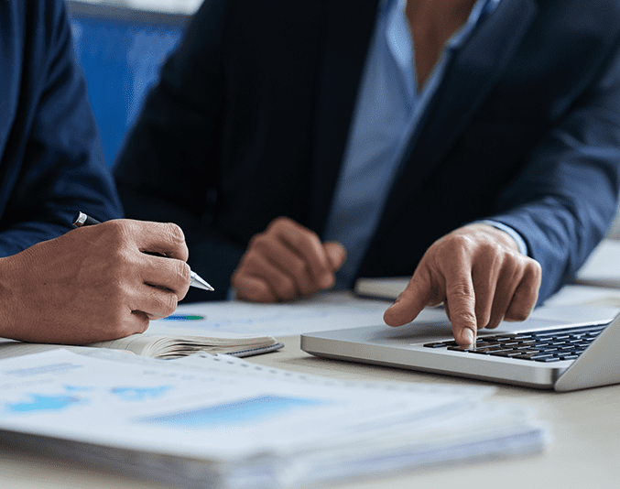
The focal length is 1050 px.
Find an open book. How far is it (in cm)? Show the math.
Pixel: (193, 344)
Edges: (91, 344), (281, 344)
Apparent size = 281 − 91 = 190 px
Real size ≈ 16.2 cm
Depth = focal length × real size ÷ apparent size = 1050 × 16.2 ÷ 190 = 89.5 cm
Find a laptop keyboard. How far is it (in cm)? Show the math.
Pixel: (532, 344)
Edges: (426, 346), (594, 339)
Apparent size = √((594 − 426)² + (346 − 339)²) = 168 px
Real size ≈ 14.5 cm
Depth = focal length × real size ÷ apparent size = 1050 × 14.5 ÷ 168 = 90.6 cm
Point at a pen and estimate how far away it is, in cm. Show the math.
Pixel: (92, 222)
Edges: (75, 216), (214, 289)
Apparent size = √((214 − 75)² + (289 − 216)²) = 157 px
Real size ≈ 14.2 cm
Depth = focal length × real size ÷ apparent size = 1050 × 14.2 ÷ 157 = 95.0 cm
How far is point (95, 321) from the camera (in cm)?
88.6
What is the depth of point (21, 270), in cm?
90.8
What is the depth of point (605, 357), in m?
0.82
